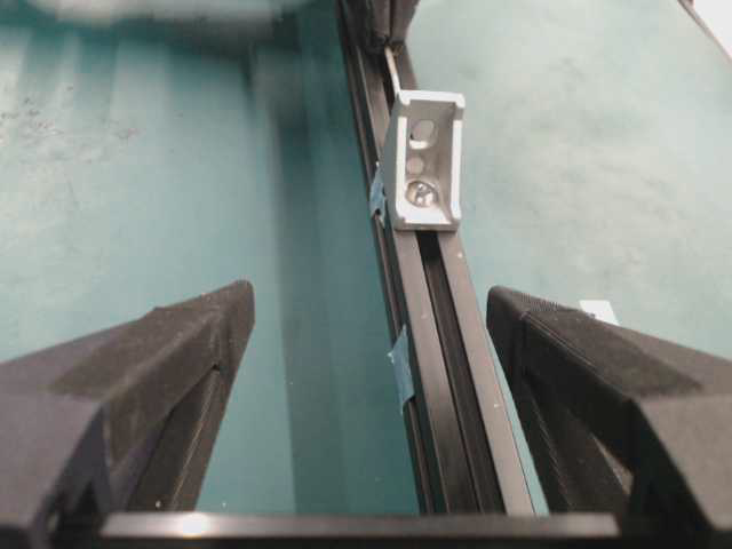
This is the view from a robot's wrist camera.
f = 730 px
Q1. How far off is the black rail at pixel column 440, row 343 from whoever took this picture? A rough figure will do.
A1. 184 millimeters.

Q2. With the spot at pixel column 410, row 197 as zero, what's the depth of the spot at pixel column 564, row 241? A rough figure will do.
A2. 57 millimeters.

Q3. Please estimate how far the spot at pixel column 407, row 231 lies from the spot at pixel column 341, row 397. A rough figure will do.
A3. 51 millimeters.

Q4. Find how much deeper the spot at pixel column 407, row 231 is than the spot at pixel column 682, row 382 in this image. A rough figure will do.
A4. 108 millimeters.

